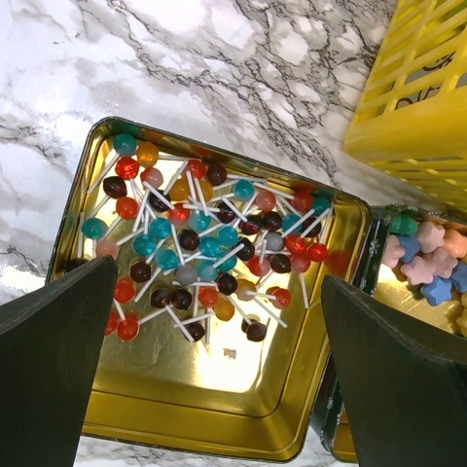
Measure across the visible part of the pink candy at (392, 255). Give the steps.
Physical size ≈ 2.1 cm
Endpoints: (389, 267), (398, 239)
Size in the image = √((398 - 389)² + (267 - 239)²) = 29 px
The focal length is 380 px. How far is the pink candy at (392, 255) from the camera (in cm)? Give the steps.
Distance = focal length · physical size / size in the image = 380 · 2.1 / 29 = 27.5 cm
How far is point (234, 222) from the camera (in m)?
0.256
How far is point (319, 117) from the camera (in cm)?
27.2
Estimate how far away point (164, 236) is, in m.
0.245
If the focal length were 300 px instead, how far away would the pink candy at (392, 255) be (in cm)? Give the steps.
Distance = focal length · physical size / size in the image = 300 · 2.1 / 29 = 21.7 cm
